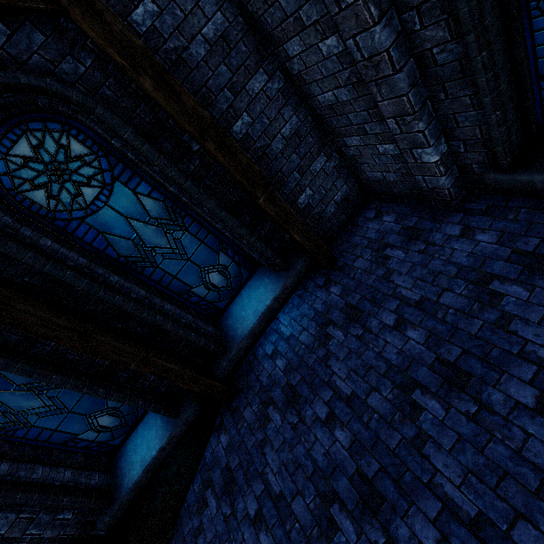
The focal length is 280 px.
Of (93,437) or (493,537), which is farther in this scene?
(93,437)

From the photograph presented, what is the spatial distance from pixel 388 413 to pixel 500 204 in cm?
296

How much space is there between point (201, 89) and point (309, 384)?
4.18 metres

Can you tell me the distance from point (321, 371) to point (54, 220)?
4049 mm

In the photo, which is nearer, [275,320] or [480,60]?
[480,60]

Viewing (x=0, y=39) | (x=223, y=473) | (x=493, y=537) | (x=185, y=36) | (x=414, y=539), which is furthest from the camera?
(x=223, y=473)

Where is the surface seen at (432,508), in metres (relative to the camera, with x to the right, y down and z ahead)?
(1.43, 2.12, 2.54)

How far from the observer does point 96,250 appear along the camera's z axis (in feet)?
13.0

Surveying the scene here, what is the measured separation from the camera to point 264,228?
460 centimetres

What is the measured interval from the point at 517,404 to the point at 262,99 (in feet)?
14.8

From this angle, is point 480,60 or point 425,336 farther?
point 425,336

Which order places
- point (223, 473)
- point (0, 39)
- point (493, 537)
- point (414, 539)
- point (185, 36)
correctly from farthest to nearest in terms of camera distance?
point (223, 473), point (185, 36), point (0, 39), point (414, 539), point (493, 537)

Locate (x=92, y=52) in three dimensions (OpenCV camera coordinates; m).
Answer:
(-1.88, -2.29, 2.98)

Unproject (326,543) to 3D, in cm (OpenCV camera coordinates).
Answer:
(56, 279, 293)

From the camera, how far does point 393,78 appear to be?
2.90m

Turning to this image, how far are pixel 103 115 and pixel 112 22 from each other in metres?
0.81

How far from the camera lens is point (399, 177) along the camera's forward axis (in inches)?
171

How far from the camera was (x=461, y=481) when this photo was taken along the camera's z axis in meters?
2.51

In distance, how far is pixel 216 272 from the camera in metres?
4.89

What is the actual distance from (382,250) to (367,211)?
1.05 meters

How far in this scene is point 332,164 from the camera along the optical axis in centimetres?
481

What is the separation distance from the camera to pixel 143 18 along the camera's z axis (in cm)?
310

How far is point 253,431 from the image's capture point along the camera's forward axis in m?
4.27
